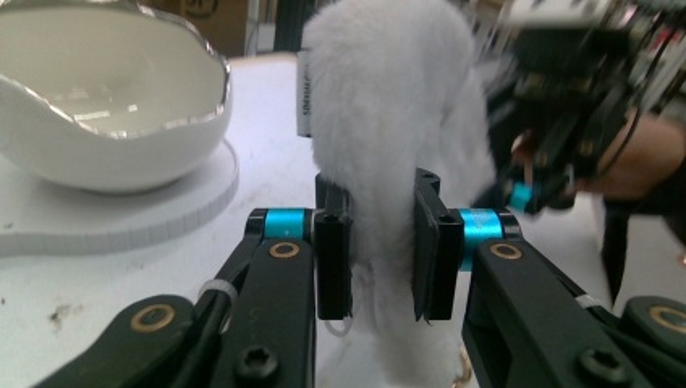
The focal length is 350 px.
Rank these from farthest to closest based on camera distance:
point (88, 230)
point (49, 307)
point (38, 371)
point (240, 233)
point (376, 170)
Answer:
point (240, 233)
point (88, 230)
point (49, 307)
point (38, 371)
point (376, 170)

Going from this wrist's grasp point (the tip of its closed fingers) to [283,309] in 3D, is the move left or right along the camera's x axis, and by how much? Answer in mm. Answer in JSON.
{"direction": "left", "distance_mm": 20}

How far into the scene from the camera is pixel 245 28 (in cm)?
230.3

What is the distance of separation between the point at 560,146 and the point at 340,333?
6.43 inches

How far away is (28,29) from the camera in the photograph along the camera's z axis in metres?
0.20

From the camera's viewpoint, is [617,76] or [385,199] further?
[617,76]

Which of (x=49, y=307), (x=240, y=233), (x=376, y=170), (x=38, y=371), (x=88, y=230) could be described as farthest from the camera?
(x=240, y=233)

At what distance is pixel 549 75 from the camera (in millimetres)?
208

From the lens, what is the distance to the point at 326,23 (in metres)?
0.10

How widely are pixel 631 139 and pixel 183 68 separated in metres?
0.31

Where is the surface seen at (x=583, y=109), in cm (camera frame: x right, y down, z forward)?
(13.9, -4.8, 20.0)

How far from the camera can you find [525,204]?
191 mm

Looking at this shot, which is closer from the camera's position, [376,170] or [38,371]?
[376,170]

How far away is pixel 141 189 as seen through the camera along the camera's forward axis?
8.50 inches

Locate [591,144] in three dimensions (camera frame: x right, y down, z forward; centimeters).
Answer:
(14.1, -2.7, 19.6)

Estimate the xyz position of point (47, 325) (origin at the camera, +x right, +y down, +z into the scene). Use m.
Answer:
(-0.133, 0.060, 0.158)

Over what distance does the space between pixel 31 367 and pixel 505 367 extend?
17.9 cm

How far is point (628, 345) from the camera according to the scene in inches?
2.16

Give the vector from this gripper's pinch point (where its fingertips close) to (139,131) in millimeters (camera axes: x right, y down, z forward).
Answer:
(-115, -39, 68)

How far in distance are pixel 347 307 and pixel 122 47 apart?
25.7 cm

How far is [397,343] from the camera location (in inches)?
4.37

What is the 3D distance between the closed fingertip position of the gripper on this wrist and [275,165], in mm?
246

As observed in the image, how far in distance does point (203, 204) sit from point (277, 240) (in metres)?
0.18

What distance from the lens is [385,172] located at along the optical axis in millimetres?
95

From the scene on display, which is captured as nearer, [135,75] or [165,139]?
[165,139]

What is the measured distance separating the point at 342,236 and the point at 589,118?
0.628 ft

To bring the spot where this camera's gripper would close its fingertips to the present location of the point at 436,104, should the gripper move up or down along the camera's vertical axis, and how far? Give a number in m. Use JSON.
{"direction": "up", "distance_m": 0.037}
